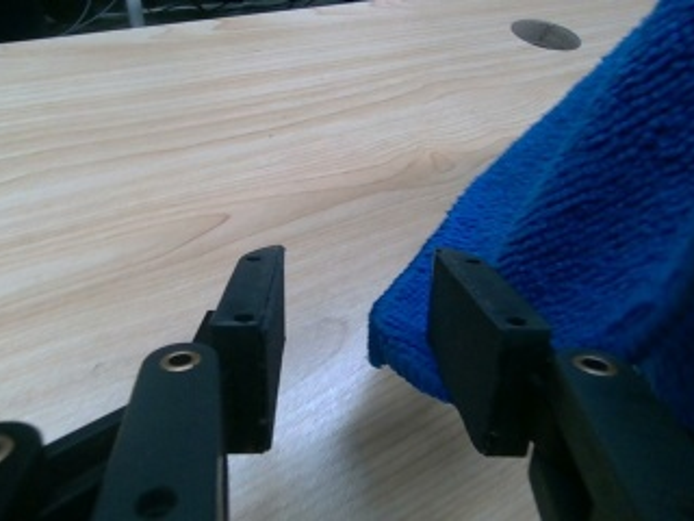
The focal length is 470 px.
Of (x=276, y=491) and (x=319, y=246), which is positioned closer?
(x=276, y=491)

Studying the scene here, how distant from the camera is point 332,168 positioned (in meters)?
0.21

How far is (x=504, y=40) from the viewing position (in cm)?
33.0

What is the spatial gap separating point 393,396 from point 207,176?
0.12 metres

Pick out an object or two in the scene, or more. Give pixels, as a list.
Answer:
- cloth (636,218)

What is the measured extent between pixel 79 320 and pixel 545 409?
0.14 meters

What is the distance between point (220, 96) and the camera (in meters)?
0.24

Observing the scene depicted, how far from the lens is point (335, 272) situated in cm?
17.4

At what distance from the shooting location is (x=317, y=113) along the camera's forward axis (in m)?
0.24

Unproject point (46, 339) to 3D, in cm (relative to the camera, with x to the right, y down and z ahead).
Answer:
(-9.3, 2.5, 13.9)

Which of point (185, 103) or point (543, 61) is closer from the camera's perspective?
point (185, 103)

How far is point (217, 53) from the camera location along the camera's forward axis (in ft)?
0.89

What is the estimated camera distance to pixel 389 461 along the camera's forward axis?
0.13 m

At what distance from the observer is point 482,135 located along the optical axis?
249mm

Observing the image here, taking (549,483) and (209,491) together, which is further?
(549,483)

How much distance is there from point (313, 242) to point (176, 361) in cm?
11.6

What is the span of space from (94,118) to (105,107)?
0.01 metres

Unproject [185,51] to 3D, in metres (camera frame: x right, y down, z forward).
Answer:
(-0.094, -0.122, 0.266)
